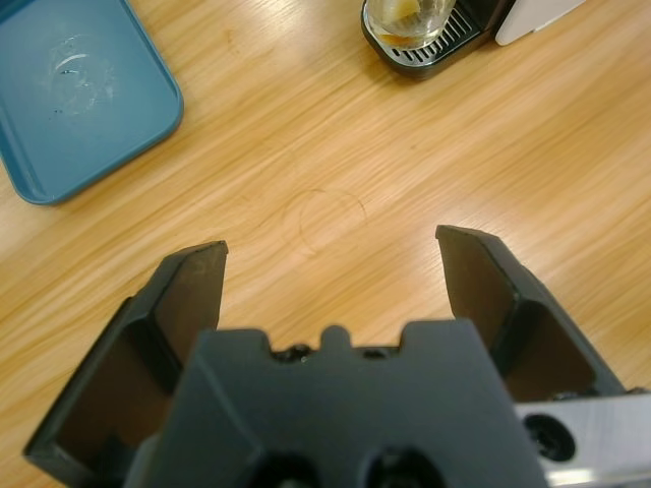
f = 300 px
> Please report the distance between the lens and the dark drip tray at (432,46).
I'd say 24.7 centimetres.
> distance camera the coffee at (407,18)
21.7 centimetres or so.
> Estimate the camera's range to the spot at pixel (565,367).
6.7 centimetres from the camera.
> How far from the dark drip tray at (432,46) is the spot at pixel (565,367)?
27.3 centimetres or so.
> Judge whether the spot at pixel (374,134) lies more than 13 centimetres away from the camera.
Yes.
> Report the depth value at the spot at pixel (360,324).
25.3 centimetres, roughly.
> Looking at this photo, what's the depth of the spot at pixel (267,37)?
Looks like 27.8 centimetres.
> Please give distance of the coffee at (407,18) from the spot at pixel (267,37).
Roughly 13.4 centimetres in a straight line.
